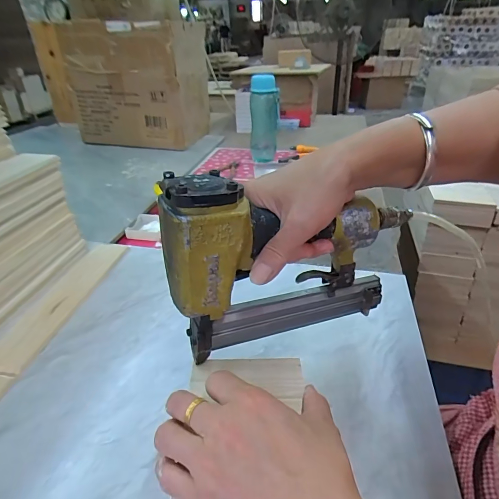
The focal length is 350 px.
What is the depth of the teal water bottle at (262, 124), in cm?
101.6
